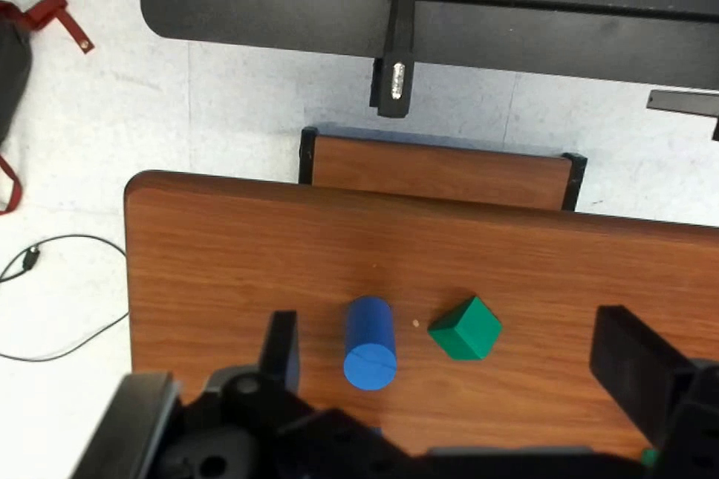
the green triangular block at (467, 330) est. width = 3.9 cm.
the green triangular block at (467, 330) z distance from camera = 33.4 cm.
